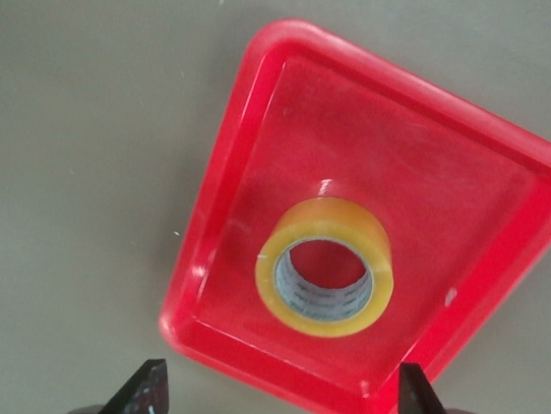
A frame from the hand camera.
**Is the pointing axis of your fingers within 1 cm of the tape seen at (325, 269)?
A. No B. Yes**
A.

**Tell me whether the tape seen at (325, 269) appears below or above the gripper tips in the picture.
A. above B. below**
A.

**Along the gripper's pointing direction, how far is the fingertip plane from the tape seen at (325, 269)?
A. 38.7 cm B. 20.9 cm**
B.

